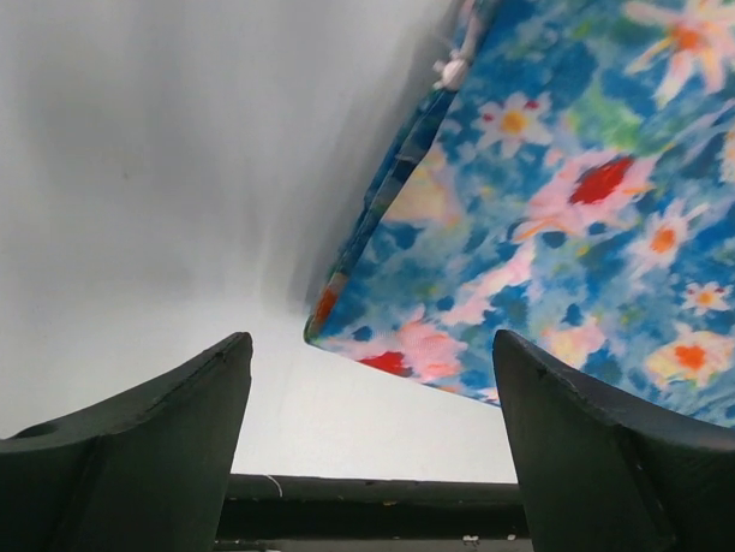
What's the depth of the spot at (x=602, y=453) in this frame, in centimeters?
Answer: 7.7 cm, roughly.
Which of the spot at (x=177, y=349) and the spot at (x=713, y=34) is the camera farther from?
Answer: Farther: the spot at (x=177, y=349)
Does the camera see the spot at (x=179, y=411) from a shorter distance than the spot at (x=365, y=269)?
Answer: Yes.
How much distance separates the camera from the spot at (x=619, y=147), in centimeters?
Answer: It's 14.5 cm away.
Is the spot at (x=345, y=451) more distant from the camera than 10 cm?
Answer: Yes.
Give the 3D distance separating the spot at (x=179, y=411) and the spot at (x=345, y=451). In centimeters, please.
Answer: roughly 13.4 cm
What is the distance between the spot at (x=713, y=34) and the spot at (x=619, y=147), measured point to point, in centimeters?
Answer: The distance is about 3.6 cm.
